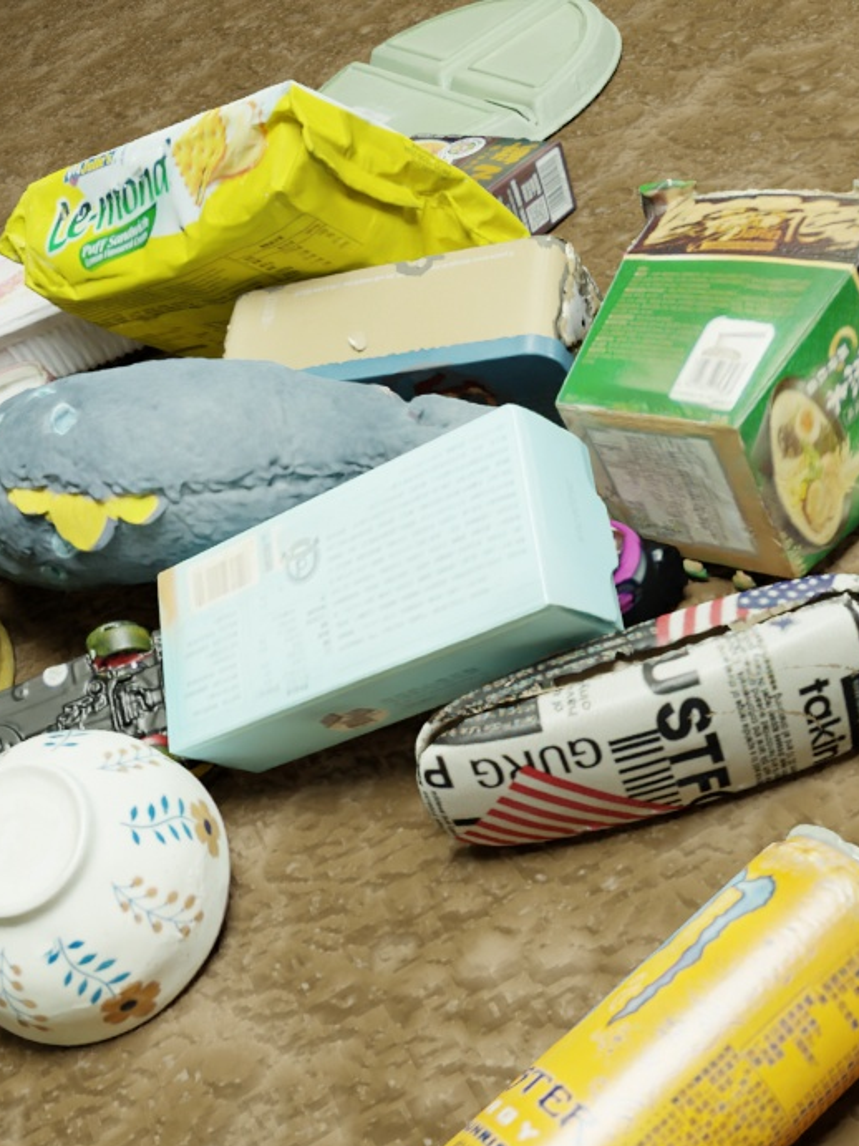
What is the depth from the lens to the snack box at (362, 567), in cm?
54.4
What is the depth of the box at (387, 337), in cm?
67.9
